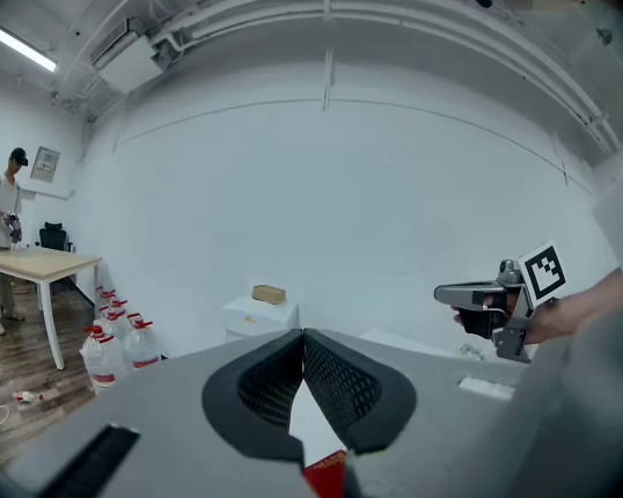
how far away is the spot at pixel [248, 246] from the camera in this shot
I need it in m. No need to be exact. Estimated at 1.01 m.
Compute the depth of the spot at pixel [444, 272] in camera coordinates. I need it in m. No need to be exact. Approximately 0.89 m.
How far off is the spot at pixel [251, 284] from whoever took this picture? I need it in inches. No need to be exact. Maybe 40 in.
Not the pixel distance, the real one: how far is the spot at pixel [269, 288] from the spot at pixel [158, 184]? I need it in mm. They're about 1327 mm apart.
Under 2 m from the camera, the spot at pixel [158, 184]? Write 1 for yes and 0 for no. 1
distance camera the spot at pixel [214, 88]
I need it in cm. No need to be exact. I'd estimate 108 cm.
